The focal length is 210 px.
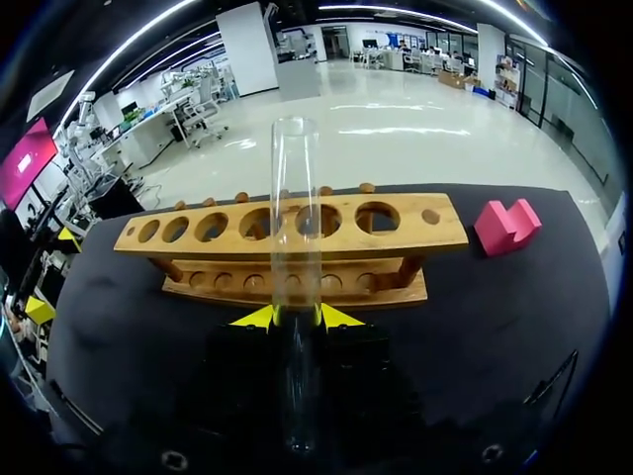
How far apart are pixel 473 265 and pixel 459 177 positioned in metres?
1.759

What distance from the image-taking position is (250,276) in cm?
16.8

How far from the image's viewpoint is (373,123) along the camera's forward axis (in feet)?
6.902

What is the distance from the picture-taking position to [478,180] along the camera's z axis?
131.7cm

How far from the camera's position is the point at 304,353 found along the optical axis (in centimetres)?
8.1

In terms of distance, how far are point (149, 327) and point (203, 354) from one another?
0.077 m

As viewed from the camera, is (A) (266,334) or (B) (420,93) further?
(B) (420,93)

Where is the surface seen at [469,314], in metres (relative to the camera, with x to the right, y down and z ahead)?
(0.136, 0.069, 0.121)

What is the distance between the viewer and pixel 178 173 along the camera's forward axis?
2.111 m

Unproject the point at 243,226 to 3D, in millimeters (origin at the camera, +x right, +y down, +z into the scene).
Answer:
(-32, -2, 110)

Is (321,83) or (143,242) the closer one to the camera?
(143,242)

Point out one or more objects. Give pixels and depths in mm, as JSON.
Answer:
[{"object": "test tube", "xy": [297, 198], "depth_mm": 87}, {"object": "wooden rack", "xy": [198, 230], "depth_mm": 114}]

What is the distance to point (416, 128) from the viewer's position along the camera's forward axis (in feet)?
6.413

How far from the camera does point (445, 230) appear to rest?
0.084m

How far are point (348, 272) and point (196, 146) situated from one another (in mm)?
3044

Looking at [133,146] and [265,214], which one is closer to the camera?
[265,214]

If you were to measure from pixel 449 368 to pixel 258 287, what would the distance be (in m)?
0.165

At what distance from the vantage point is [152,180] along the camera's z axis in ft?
7.207
